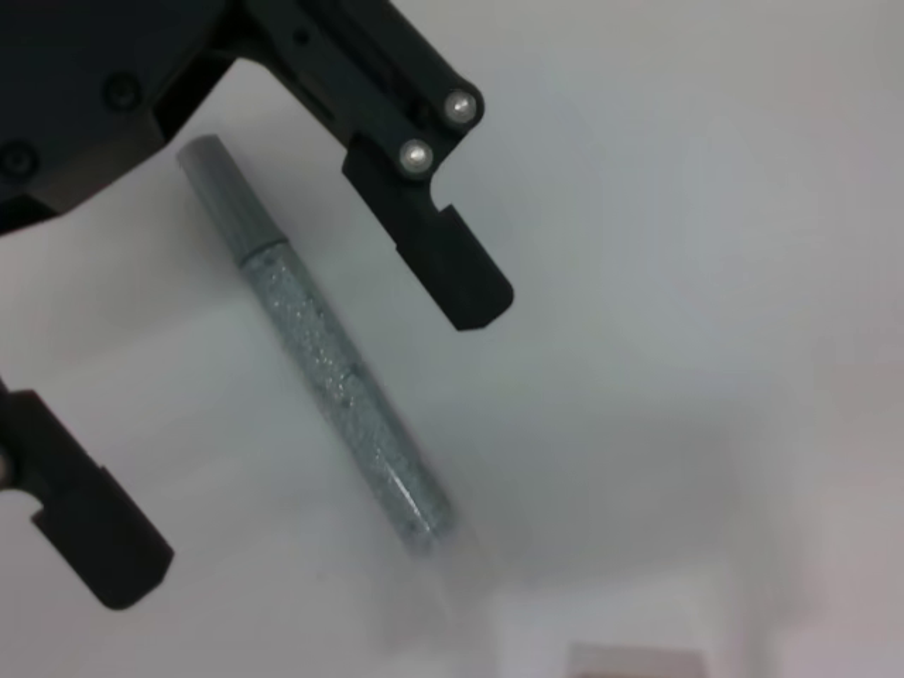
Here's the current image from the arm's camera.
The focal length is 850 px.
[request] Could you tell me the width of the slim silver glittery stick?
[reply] 0.014 m
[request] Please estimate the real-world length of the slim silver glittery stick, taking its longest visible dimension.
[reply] 0.111 m
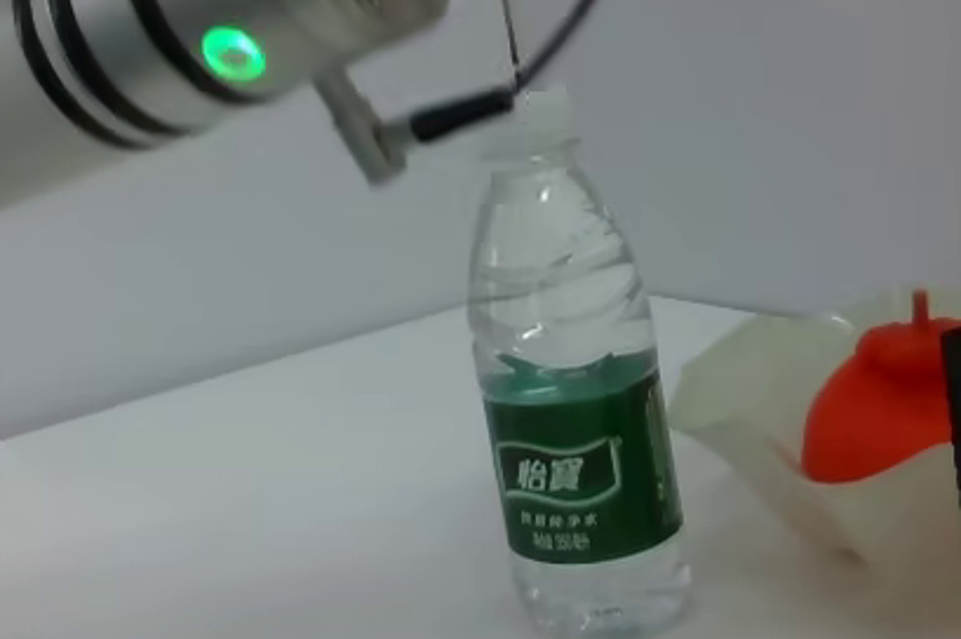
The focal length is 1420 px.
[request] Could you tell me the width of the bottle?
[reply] 0.056 m
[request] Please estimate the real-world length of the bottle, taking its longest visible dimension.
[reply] 0.156 m
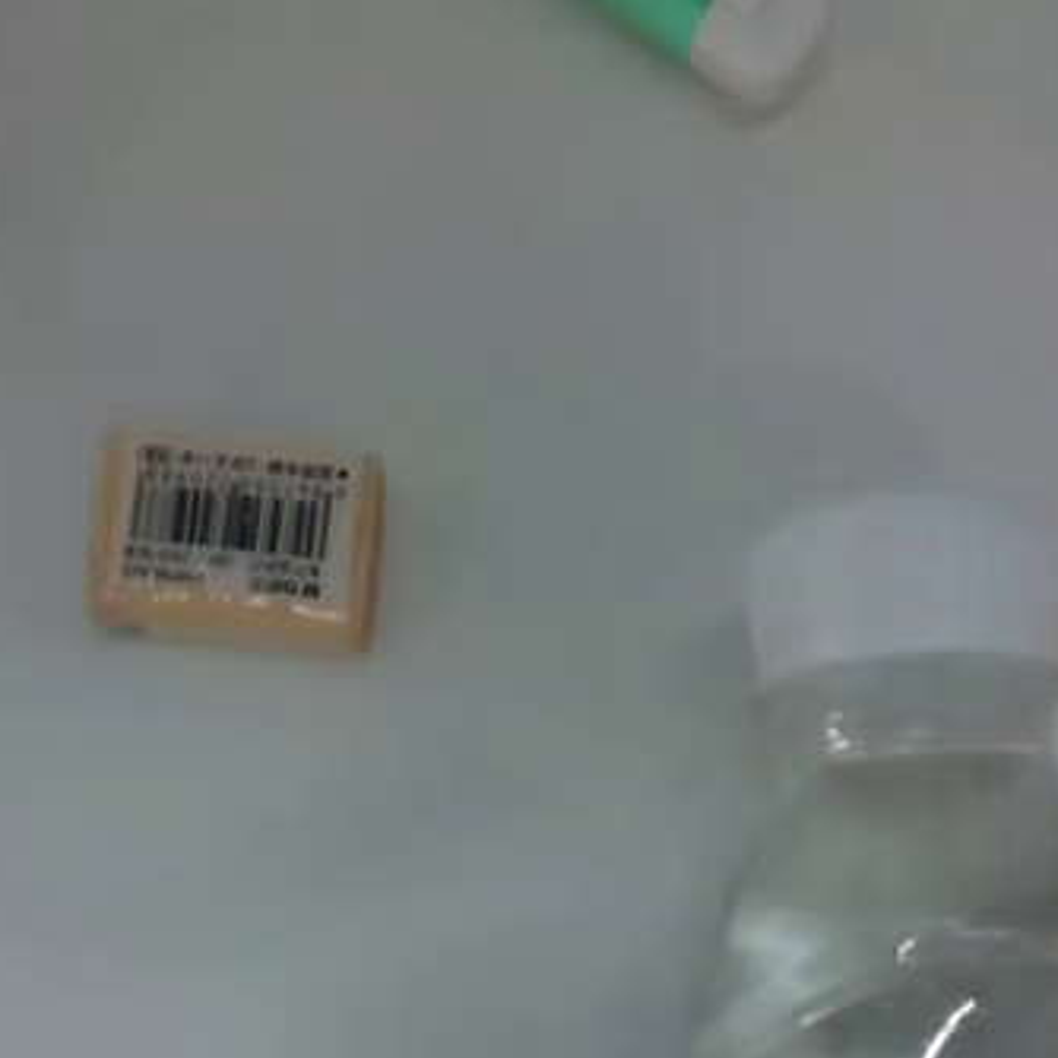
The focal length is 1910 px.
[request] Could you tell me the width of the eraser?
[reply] 0.022 m
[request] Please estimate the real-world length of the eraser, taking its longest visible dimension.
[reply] 0.032 m
